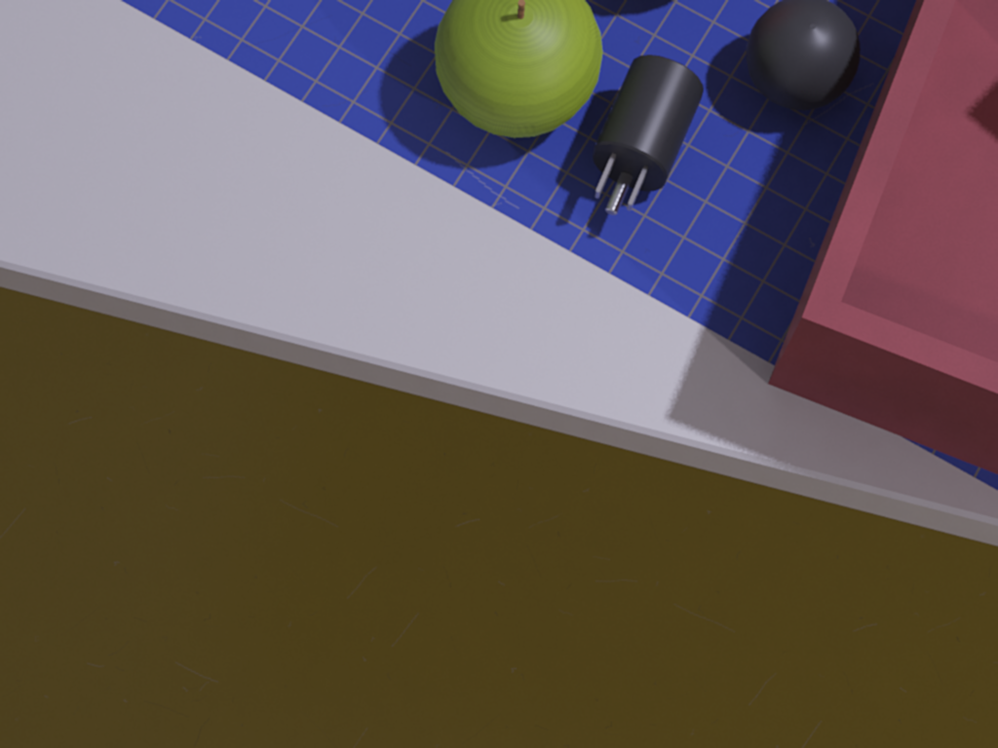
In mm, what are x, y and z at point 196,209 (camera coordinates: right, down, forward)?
(-114, -62, 732)

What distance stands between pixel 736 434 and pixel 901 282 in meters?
0.086

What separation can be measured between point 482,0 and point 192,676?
0.729 m

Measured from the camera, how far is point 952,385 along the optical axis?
646 mm

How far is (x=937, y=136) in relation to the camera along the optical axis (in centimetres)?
74.4

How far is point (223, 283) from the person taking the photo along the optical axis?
0.724 metres

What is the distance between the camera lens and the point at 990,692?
132.0 centimetres

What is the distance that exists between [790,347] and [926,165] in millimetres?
115

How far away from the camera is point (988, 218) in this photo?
0.734m

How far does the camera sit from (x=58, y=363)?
4.520 ft

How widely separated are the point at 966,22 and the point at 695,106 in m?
0.121

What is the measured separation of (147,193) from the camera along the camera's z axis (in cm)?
73.4

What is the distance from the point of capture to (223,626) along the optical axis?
132.4 cm

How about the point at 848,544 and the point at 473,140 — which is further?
the point at 848,544

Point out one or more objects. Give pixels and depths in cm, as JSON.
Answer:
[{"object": "charger", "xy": [646, 127], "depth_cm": 70.8}]

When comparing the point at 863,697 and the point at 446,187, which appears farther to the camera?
the point at 863,697

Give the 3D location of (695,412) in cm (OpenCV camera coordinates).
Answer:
(7.2, 1.4, 71.2)
